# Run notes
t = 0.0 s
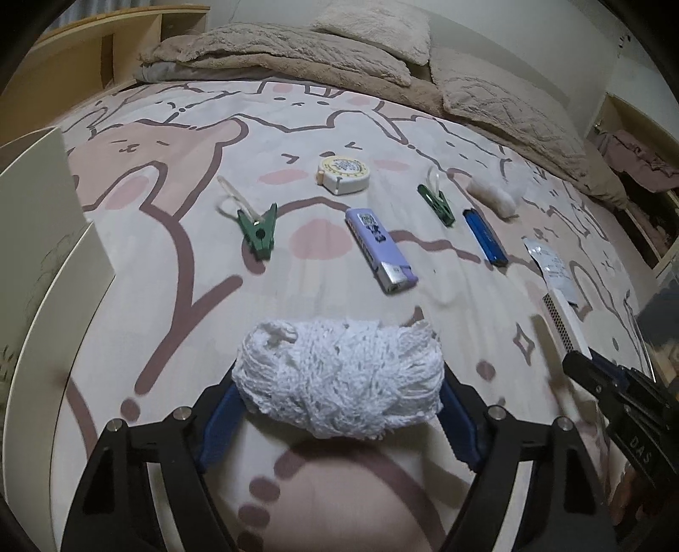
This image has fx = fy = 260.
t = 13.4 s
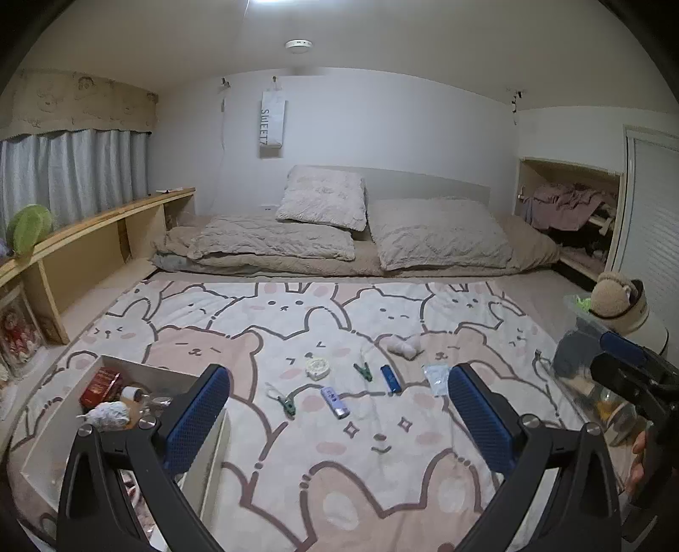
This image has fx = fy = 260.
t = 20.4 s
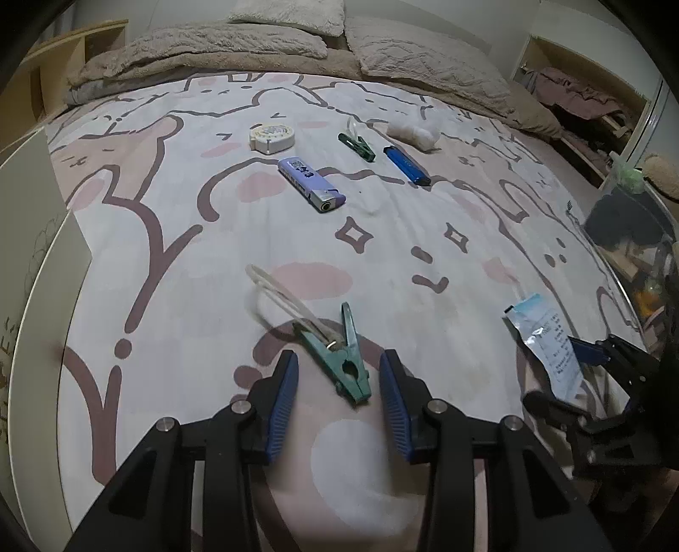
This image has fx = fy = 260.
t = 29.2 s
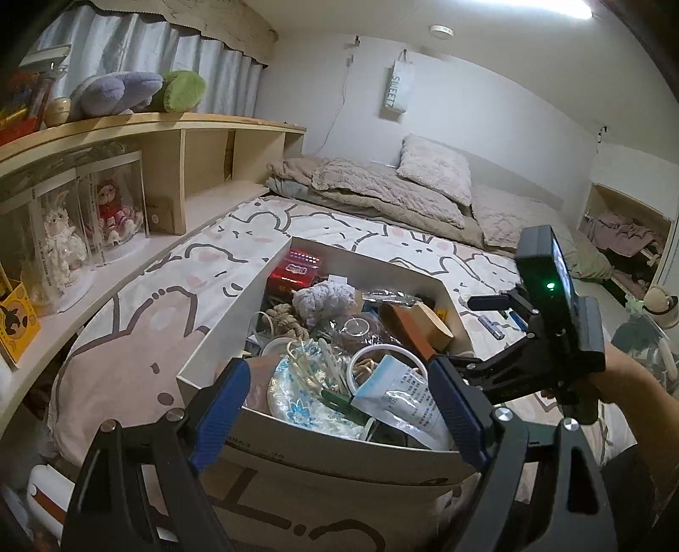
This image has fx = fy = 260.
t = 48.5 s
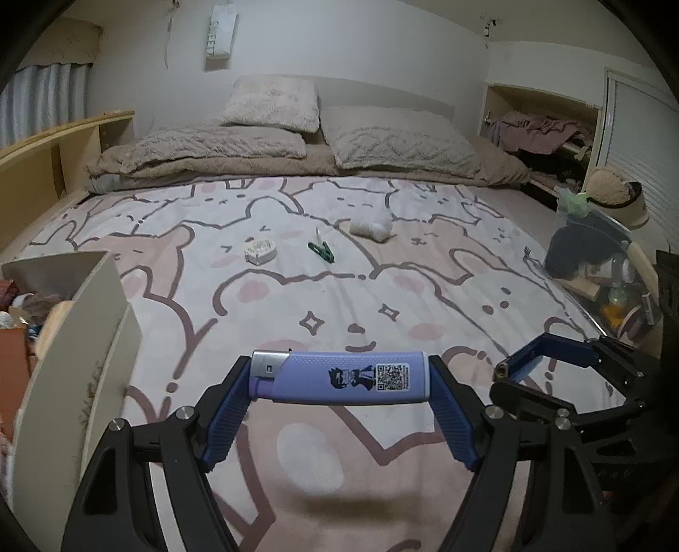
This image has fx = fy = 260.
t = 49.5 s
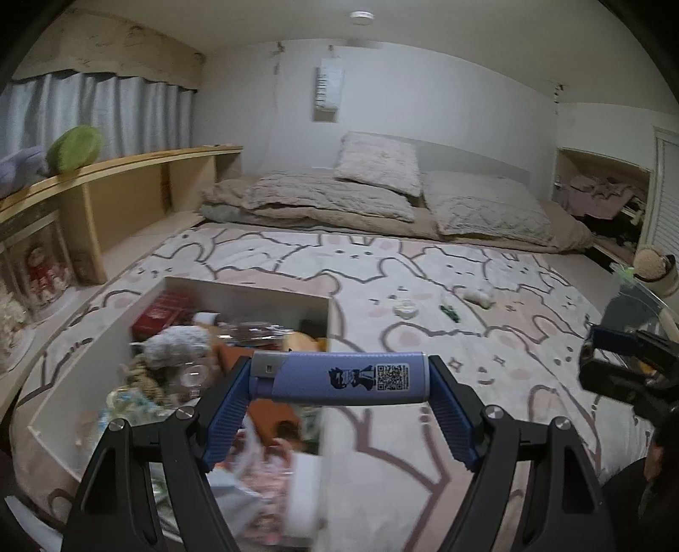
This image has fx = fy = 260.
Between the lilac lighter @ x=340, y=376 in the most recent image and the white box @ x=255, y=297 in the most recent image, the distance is 0.273 m.
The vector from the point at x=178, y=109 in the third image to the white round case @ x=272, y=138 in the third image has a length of 0.259 m.
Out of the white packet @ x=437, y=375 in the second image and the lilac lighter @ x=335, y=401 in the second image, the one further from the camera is the white packet.
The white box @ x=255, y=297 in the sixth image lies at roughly 0.352 m from the camera.
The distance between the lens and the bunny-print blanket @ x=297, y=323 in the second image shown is 0.706 m.
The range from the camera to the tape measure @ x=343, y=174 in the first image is 0.225 m.
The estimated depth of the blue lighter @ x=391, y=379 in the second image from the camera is 0.520 m.
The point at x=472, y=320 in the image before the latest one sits 0.318 m from the camera.
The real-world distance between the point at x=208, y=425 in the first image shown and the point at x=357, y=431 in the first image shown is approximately 0.050 m.
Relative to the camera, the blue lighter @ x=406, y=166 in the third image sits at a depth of 0.268 m.
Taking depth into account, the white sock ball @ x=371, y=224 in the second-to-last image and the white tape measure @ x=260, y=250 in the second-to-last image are 0.209 m apart.
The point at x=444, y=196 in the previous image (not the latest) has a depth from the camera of 0.766 m.
